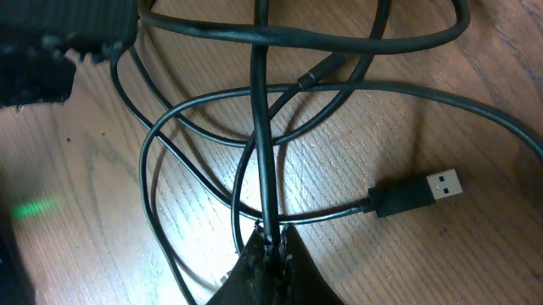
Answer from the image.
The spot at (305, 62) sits 6.1 inches from the camera.
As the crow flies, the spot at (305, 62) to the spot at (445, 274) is 5.1 inches.
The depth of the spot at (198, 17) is 7.1 inches.
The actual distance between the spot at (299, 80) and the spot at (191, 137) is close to 3.3 inches.
